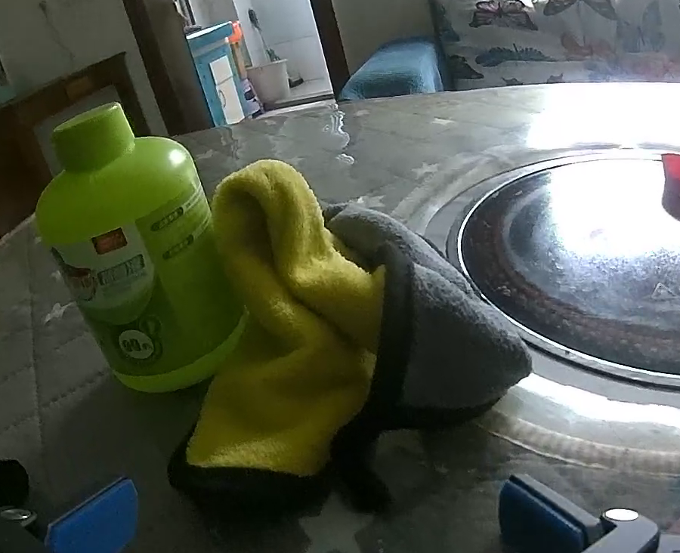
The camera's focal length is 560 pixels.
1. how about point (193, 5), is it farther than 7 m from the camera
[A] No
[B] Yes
[A] No
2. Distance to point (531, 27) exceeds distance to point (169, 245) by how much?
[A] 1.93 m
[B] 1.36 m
[B] 1.36 m
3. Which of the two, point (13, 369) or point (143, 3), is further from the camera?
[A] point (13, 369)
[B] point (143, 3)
[B] point (143, 3)
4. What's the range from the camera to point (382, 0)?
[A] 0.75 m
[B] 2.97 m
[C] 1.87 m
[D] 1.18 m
[C] 1.87 m
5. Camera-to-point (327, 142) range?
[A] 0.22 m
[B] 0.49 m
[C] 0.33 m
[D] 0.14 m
[B] 0.49 m
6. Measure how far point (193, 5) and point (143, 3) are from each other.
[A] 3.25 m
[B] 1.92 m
[B] 1.92 m
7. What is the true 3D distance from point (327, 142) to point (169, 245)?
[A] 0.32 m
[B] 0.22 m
[A] 0.32 m
